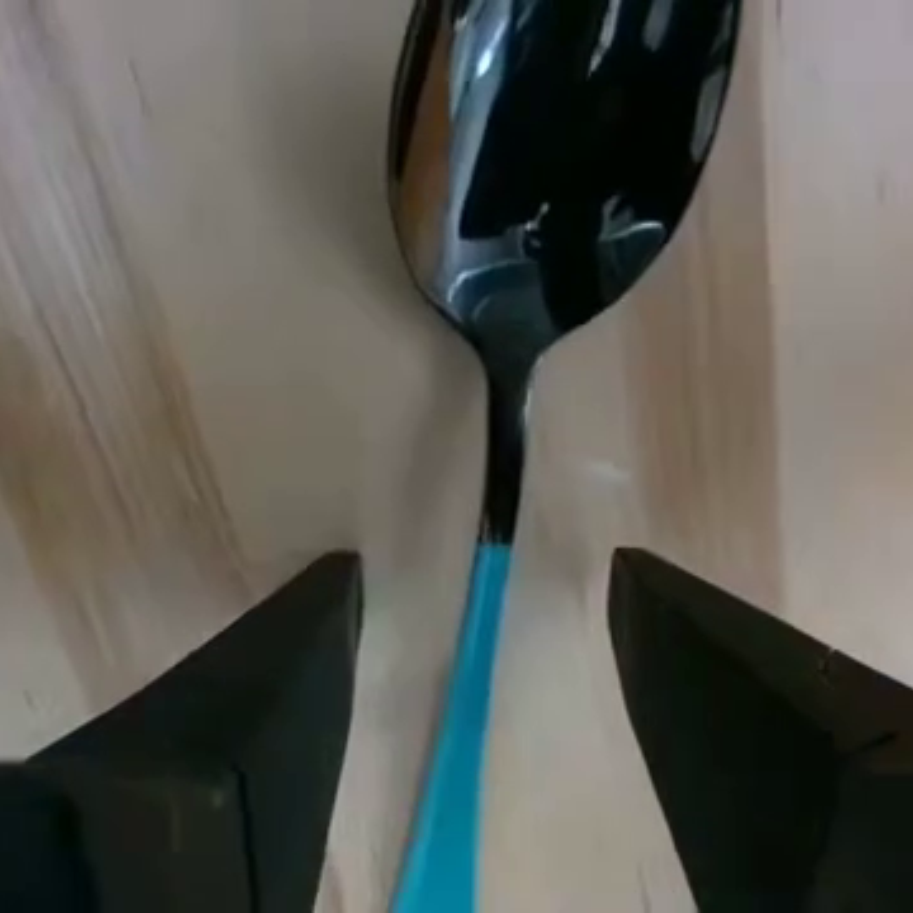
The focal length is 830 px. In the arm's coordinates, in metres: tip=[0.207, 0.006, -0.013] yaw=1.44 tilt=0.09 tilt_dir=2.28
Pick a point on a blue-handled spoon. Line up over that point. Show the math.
Blue-handled spoon: pixel (523, 280)
Going straight down, the gripper lands at: (503, 590)
Error right in the picture ~ 0.000 m
Error up in the picture ~ 0.041 m
Picture right, in the arm's axes = (cos(yaw), sin(yaw)) = (cos(1.44), sin(1.44)) = (0.130, 0.991)
Picture up, in the arm's axes = (-sin(yaw), cos(yaw)) = (-0.991, 0.130)
Move = error right * picture right + error up * picture up = 0.000 * (0.130, 0.991) + 0.041 * (-0.991, 0.130) = (-0.041, 0.005) m
Goal = tip + move = (0.207, 0.006) + (-0.041, 0.005) = (0.166, 0.011) m
Distance to move = sqrt((-0.041)**2 + 0.005**2) = 0.041 m
Lined up already (within 0.02 m)? 0.041 >= 0.02, so no
